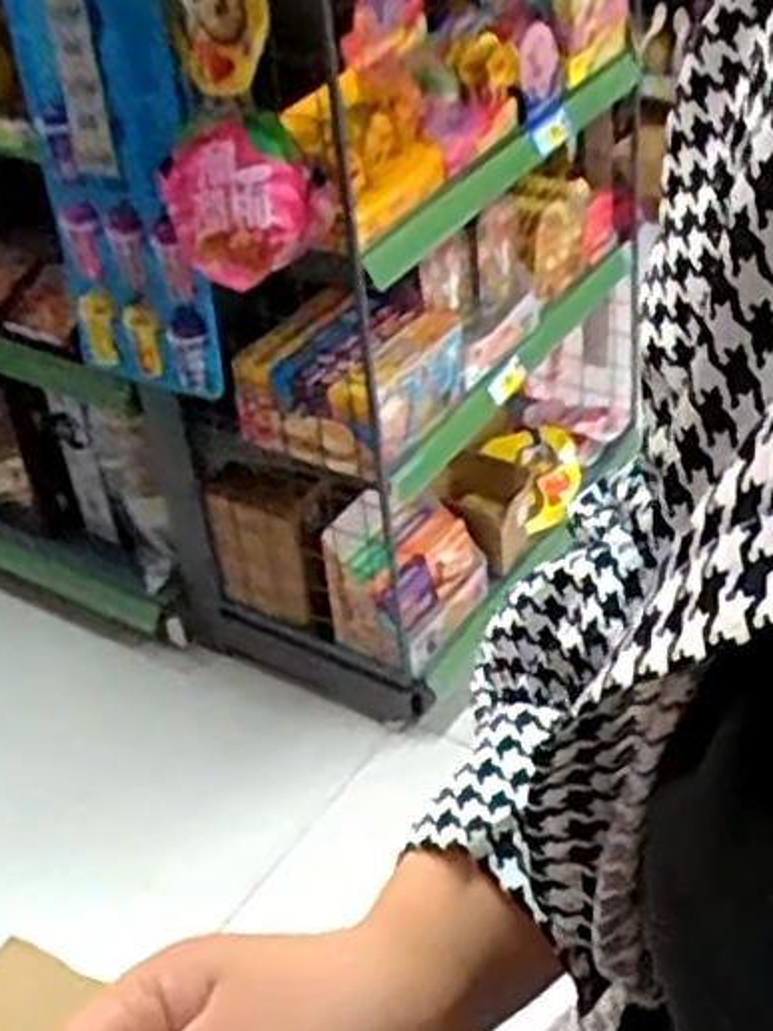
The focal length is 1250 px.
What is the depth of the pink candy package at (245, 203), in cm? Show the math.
Endpoints: (194, 130), (287, 267)
Actual span ≈ 17.1 cm
Apparent span = sqrt((287 - 194)^2 + (267 - 130)^2) = 166 px
Distance from the camera = focal length * actual span / apparent span = 1250 * 17.1 / 166 = 128.8 cm
